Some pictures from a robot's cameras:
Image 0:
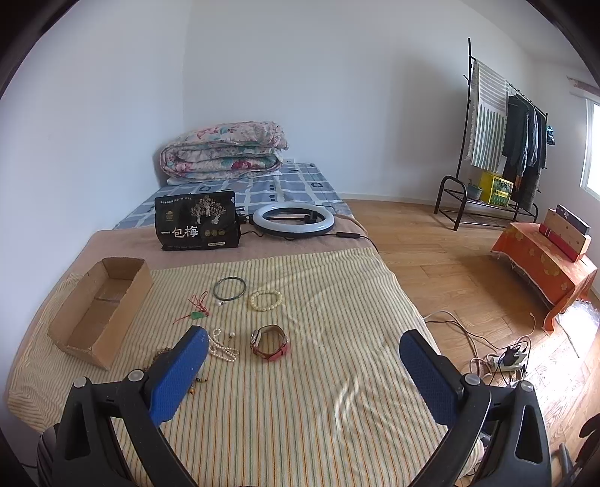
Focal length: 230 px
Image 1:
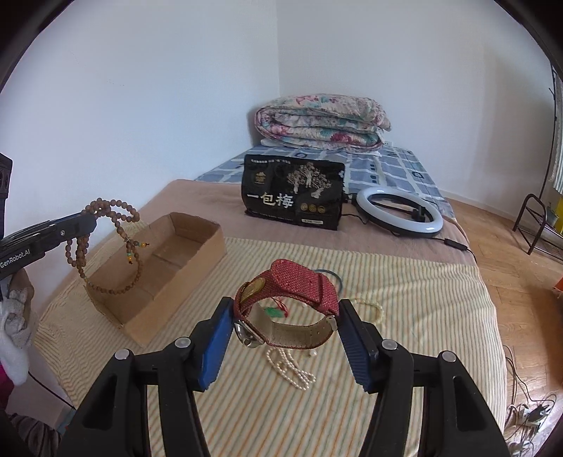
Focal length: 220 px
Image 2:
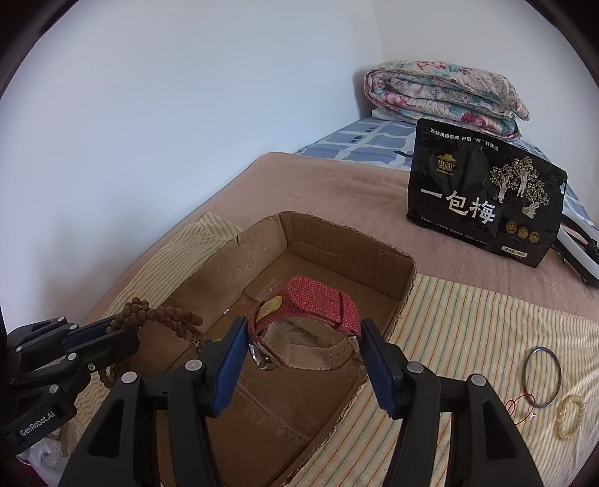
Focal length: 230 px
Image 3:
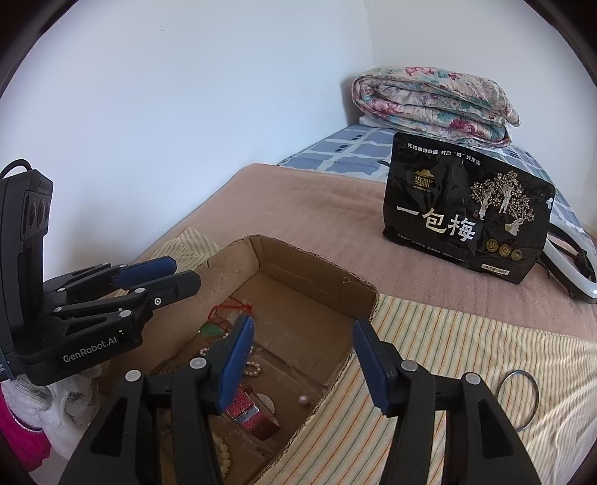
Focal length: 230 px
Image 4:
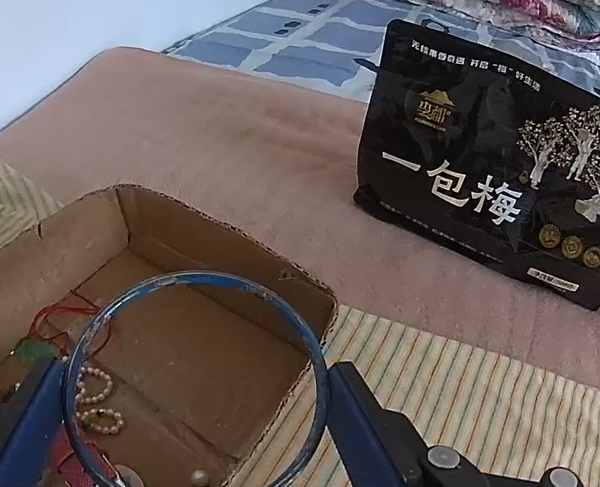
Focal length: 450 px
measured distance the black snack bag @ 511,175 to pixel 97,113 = 0.411 meters
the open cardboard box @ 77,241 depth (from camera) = 0.264 meters
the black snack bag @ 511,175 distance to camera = 0.301 meters
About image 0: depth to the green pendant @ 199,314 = 0.397 meters
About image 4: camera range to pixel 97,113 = 0.446 meters
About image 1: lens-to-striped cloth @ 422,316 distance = 0.279 meters
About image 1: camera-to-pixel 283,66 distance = 1.223 meters
